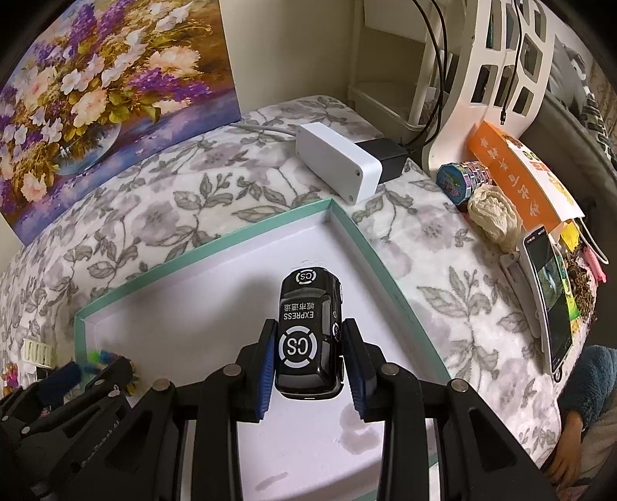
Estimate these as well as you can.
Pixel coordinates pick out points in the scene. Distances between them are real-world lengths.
the point at [452, 273] to the point at [277, 457] dist: 22 centimetres.
the point at [459, 252] camera distance: 21 centimetres.
depth to the point at [452, 273]: 20 centimetres.
the point at [245, 345] depth estimate: 17 centimetres.
the point at [247, 263] → the point at [474, 149] length: 37 centimetres.
